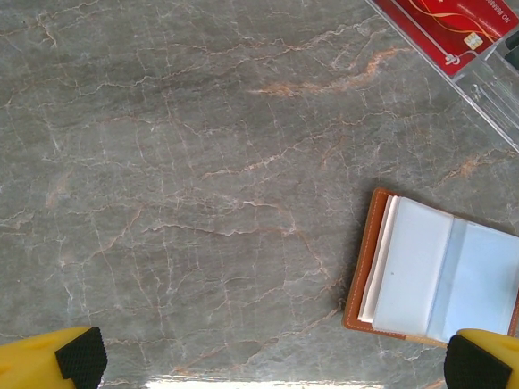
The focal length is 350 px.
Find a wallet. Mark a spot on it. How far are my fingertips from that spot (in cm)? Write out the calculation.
Where the fingertips would meet: pixel (275, 344), depth ≈ 9.4 cm
Wallet: pixel (439, 274), depth ≈ 26.5 cm
Forward = object depth - fingertip depth = 26.5 - 9.4 = 17.1 cm
Right of the fingertips ≈ 12.7 cm
Down from the fingertips ≈ 1.0 cm
Total distance = √(forward² + right² + down²) = √(17.1² + 12.7² + 1.0²) = 21.3 cm
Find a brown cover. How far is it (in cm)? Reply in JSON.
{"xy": [380, 195], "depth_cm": 25.4}
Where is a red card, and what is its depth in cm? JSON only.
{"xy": [452, 30], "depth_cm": 25.3}
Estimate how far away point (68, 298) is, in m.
0.224
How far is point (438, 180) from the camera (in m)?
0.280
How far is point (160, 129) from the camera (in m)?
0.236
